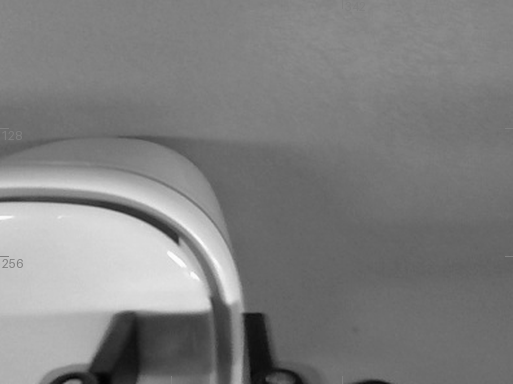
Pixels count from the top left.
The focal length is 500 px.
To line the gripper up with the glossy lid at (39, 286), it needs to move 5cm to the left.
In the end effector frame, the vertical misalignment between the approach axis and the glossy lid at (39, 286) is 1cm up.
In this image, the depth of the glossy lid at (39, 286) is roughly 16cm.
